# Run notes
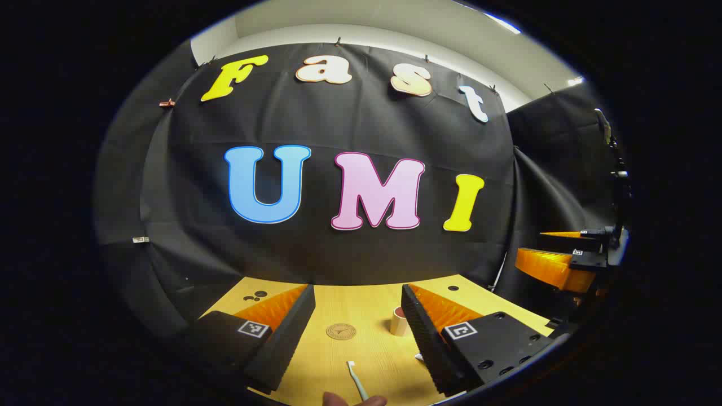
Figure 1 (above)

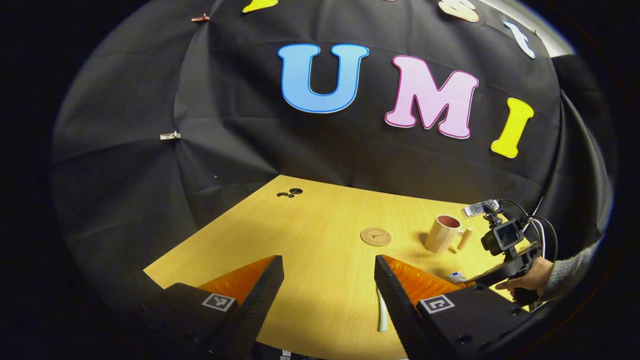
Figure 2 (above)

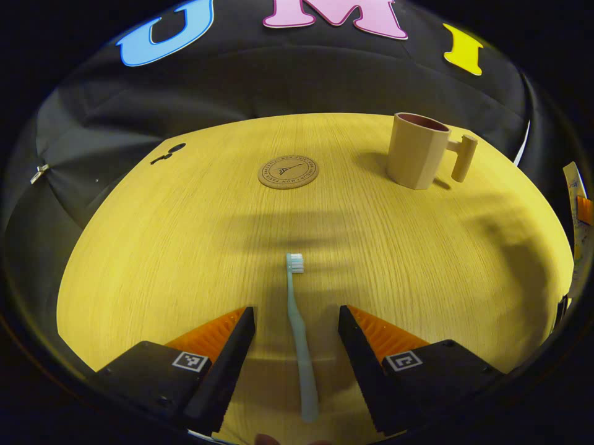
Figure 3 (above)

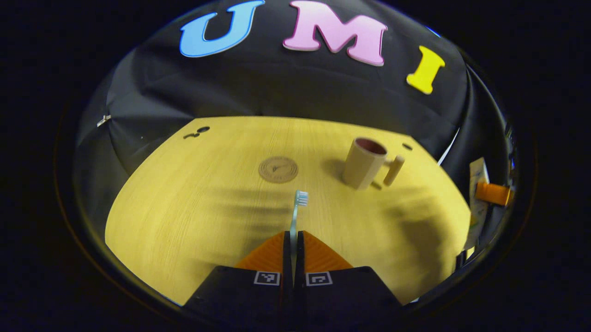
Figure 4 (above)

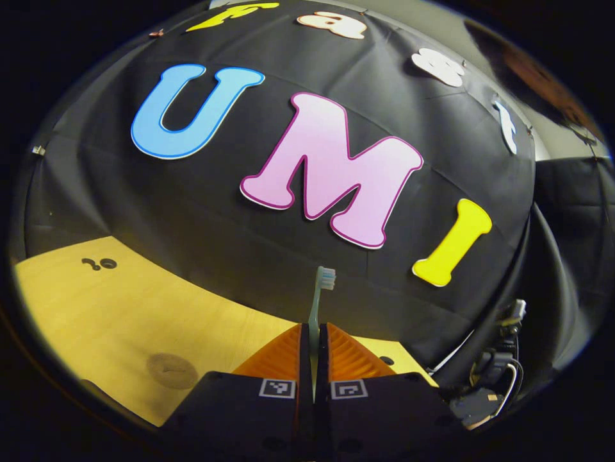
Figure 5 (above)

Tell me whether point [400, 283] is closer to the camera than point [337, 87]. no
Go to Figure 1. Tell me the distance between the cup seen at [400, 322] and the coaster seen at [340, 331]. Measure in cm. My estimate is 19.0 cm.
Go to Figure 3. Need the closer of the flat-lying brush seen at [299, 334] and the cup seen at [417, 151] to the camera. The flat-lying brush sits closer.
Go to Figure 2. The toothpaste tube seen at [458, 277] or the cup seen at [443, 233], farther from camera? The cup, it's more distant.
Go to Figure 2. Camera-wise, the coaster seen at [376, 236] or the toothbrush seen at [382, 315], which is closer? The toothbrush sits closer.
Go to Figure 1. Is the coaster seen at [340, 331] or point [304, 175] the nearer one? Going with the coaster seen at [340, 331].
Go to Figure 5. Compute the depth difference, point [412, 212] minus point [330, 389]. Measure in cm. Looks like 40.0 cm.
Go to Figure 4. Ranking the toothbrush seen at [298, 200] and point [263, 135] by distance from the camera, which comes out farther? Point [263, 135], it's more distant.
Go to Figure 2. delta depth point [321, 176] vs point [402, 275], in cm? Approximately 71.6 cm.
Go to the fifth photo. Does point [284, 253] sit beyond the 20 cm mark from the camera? yes
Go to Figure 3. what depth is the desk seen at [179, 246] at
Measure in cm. About 20.6 cm.
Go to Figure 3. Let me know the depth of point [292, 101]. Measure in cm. Looks like 44.9 cm.
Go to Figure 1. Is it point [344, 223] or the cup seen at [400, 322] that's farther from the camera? Point [344, 223], by depth.
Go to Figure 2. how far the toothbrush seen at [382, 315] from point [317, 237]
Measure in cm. I get 28.8 cm.
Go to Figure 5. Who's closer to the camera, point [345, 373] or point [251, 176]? Looks like point [345, 373].
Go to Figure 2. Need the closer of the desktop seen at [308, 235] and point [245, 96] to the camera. It looks like the desktop seen at [308, 235] is nearer.
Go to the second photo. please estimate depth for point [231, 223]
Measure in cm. Roughly 49.3 cm from the viewpoint.
